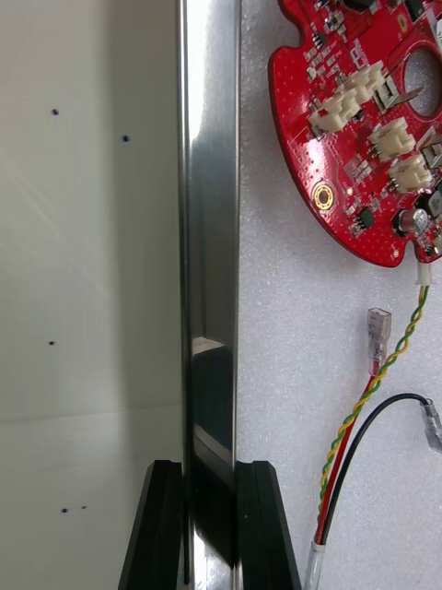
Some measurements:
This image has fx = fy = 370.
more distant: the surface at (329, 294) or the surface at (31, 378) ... surface at (329, 294)
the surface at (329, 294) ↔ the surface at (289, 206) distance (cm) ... 3.7
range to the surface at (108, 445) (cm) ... 12.6
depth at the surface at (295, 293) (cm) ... 13.3
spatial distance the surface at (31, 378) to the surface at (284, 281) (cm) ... 9.0
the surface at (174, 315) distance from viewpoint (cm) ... 12.1
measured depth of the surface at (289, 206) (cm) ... 12.6
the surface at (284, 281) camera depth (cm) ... 13.1
